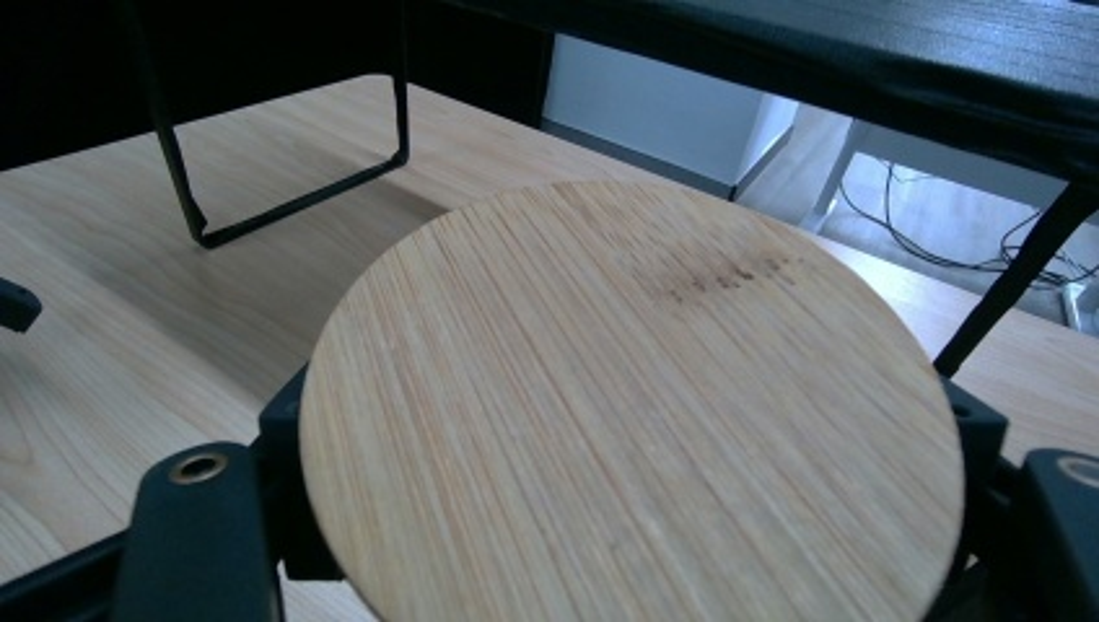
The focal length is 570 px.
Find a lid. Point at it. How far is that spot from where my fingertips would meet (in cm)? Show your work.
Where the fingertips would meet: pixel (592, 343), depth ~ 11.2 cm
Lid: pixel (636, 390), depth ~ 7.0 cm
Forward = object depth - fingertip depth = 7.0 - 11.2 = -4.2 cm
Right of the fingertips ~ 0.2 cm
Down from the fingertips ~ 0.3 cm
Distance = sqrt(forward**2 + right**2 + down**2) = sqrt((-4.2)**2 + 0.2**2 + 0.3**2) = 4.2 cm
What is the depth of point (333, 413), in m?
0.068
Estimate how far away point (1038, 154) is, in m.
0.120
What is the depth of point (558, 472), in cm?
6.3
